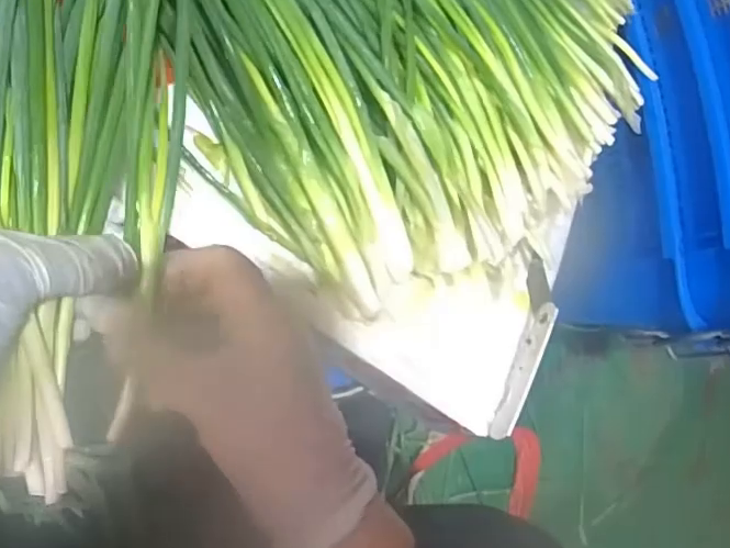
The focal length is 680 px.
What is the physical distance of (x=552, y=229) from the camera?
0.43 metres

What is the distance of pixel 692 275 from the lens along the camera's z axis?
64.6 cm

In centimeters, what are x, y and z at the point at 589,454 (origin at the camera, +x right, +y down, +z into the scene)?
(36.3, 26.5, 98.9)

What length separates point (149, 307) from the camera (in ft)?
0.84

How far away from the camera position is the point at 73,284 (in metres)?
0.23

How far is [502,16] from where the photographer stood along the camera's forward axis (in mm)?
447

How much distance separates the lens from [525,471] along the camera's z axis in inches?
34.48

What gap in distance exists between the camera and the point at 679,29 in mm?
635

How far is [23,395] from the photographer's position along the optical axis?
236mm

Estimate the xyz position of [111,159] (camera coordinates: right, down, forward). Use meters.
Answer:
(-0.101, -0.047, 0.256)

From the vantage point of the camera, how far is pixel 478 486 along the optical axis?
86.0 centimetres
